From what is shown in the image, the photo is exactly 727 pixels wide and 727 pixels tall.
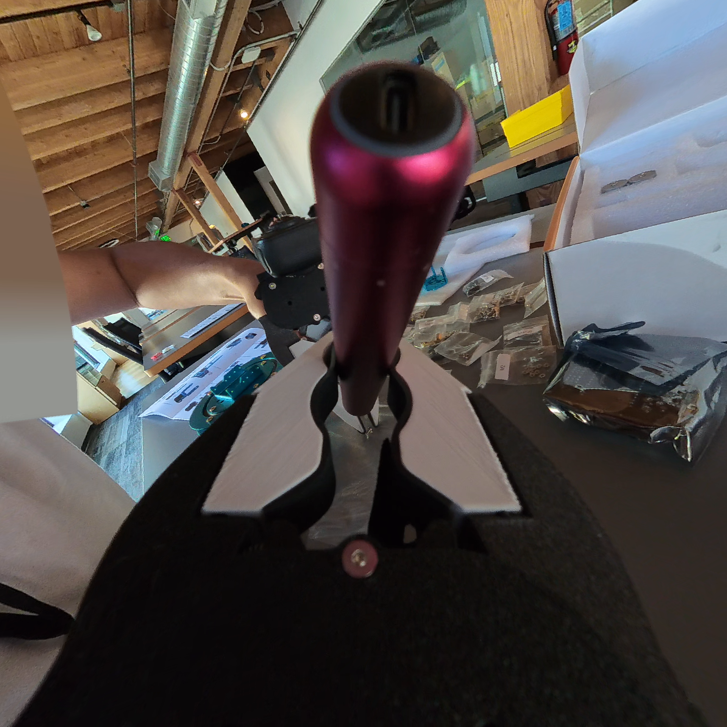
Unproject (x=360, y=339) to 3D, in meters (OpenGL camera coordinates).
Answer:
(-0.001, 0.006, -0.079)

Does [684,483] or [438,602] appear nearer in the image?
[438,602]

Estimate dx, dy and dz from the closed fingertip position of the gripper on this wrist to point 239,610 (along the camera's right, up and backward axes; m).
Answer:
(-0.018, -0.052, 0.107)

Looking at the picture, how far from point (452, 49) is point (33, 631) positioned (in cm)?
512.4

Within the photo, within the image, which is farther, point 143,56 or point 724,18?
point 143,56

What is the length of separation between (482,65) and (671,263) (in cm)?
466.7

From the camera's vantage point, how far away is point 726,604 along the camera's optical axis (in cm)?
11.3

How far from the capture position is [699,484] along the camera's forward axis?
144mm

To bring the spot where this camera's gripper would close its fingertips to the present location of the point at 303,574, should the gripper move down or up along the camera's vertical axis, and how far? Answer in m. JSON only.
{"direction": "down", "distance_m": 0.049}

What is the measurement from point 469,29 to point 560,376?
16.030ft

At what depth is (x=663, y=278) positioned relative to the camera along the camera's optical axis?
0.609 feet

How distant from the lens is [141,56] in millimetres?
3556

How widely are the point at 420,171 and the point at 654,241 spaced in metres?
0.218

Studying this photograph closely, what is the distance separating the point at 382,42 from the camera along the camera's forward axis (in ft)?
12.883

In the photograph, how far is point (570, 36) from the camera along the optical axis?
1765 mm

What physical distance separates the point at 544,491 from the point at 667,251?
0.200 m

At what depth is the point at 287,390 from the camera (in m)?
0.095

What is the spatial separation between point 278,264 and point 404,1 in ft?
18.390

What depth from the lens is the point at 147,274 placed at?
37.1 centimetres

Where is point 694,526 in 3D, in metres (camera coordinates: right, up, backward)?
(0.145, -0.071, -0.133)

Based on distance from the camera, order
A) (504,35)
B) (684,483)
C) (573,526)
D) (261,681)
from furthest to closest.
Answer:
(504,35), (684,483), (573,526), (261,681)

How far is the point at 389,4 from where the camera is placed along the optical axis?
3.718 meters

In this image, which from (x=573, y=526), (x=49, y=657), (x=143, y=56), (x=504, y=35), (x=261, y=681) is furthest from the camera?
(x=143, y=56)

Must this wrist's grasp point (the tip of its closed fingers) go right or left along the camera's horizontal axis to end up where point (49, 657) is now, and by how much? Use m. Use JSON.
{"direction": "left", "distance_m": 0.191}

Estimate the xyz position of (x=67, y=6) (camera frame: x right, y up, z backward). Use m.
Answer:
(-2.651, 3.201, -2.736)

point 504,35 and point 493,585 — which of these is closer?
point 493,585

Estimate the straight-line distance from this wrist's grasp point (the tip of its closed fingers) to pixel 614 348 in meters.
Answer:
0.167
